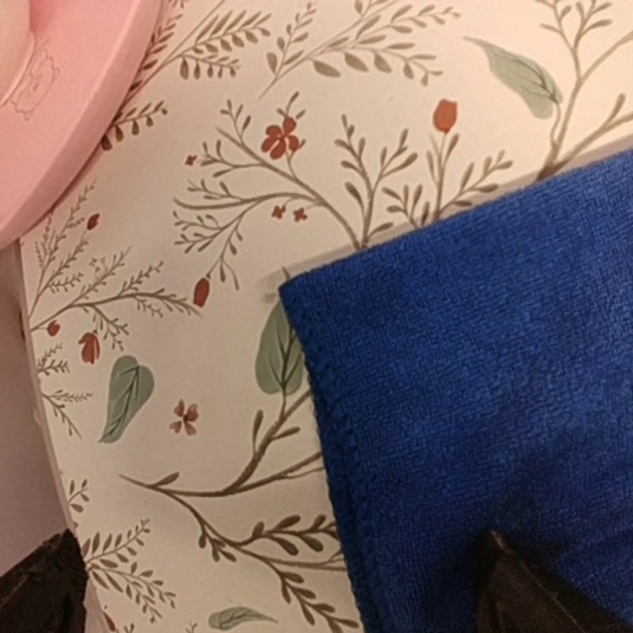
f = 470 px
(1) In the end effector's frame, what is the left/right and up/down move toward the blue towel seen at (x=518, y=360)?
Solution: right: 5.2 centimetres and up: 4.0 centimetres
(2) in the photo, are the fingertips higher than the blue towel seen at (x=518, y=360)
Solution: no
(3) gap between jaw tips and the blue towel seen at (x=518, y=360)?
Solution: 6.8 centimetres
